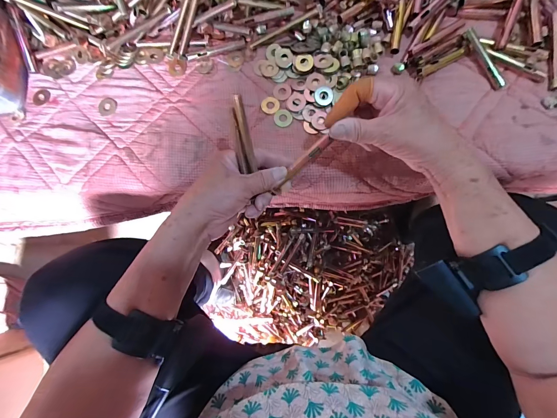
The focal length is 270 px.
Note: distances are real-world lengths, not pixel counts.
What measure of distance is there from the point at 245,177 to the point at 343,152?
0.14 m

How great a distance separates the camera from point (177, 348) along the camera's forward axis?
11.09 inches

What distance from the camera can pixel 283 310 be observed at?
692mm

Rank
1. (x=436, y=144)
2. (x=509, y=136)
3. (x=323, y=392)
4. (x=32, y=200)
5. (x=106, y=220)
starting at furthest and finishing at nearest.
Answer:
(x=106, y=220) > (x=32, y=200) > (x=509, y=136) > (x=323, y=392) > (x=436, y=144)

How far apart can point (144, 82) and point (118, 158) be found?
0.11m

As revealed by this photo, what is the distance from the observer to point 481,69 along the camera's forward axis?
13.70 inches

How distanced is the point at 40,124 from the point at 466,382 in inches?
24.81

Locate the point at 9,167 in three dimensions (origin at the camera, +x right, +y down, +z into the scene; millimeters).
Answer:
(-357, -55, 365)

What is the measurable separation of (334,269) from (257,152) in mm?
402

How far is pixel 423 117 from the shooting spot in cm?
25.0

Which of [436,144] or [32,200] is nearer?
[436,144]

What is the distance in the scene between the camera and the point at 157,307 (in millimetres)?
267

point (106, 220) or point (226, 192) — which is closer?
point (226, 192)

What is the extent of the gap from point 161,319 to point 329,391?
0.616 feet

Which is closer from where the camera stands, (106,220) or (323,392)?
(323,392)

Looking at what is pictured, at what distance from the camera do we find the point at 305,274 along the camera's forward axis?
60.1cm

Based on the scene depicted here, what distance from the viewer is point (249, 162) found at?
30.0cm

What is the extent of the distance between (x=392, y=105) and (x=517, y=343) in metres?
0.26

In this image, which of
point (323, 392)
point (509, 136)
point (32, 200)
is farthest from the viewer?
point (32, 200)

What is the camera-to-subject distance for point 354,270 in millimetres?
652

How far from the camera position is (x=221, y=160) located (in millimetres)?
293

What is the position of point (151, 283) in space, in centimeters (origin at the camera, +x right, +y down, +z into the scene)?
(-12.2, 7.2, 26.3)

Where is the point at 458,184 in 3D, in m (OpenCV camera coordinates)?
(0.171, -0.023, 0.260)
